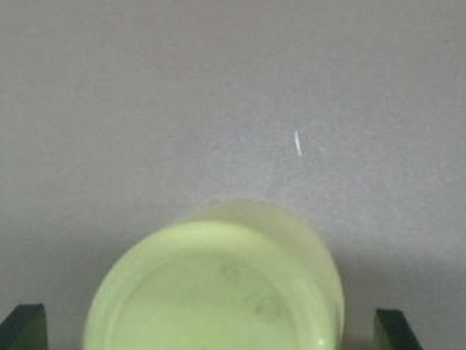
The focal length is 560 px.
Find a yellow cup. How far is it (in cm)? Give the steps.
Position in the image: (214, 326)
Endpoints: (85, 332), (341, 332)
Size in pixels = 341 - 85 = 256 px
Actual size ≈ 5.7 cm
Depth = focal length * actual size / size in pixels = 560 * 5.7 / 256 = 12.5 cm
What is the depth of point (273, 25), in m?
0.22
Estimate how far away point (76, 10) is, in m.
0.23
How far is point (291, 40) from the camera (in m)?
0.22
